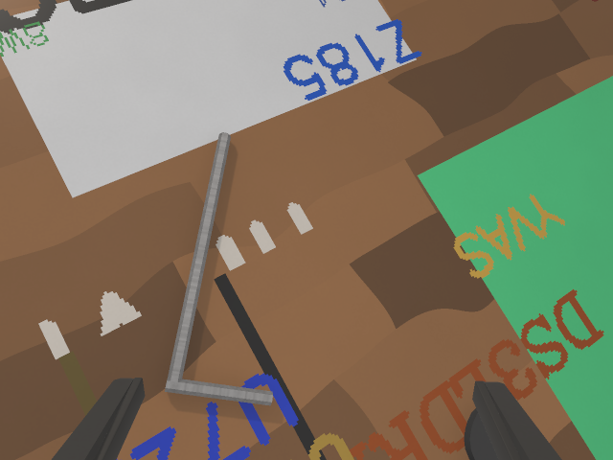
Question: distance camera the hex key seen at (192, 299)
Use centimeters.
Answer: It's 13.7 cm away.

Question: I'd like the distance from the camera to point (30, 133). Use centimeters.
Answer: Somewhere near 14.3 cm.

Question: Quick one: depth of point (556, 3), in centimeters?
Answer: Its depth is about 21.3 cm.

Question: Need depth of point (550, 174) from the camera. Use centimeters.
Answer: Somewhere near 18.4 cm.

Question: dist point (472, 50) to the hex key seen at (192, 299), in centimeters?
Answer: Around 14.2 cm, point to point.

